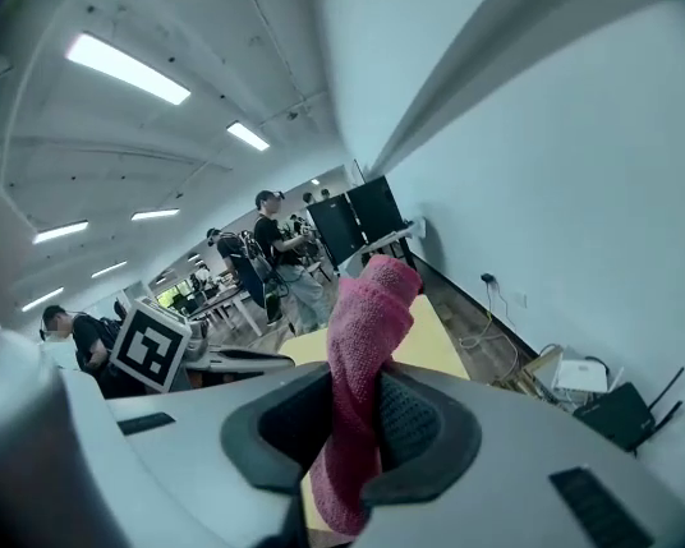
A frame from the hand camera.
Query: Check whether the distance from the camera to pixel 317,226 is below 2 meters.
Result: yes
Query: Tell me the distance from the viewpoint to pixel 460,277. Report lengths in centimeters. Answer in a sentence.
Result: The camera sees pixel 460,277 at a depth of 150.0 centimeters.
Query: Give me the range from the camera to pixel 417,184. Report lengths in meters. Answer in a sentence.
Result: The z-distance from the camera to pixel 417,184 is 1.606 meters.
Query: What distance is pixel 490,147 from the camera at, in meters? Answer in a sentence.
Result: The estimated depth of pixel 490,147 from the camera is 0.598 meters.
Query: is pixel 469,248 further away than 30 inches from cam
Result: yes
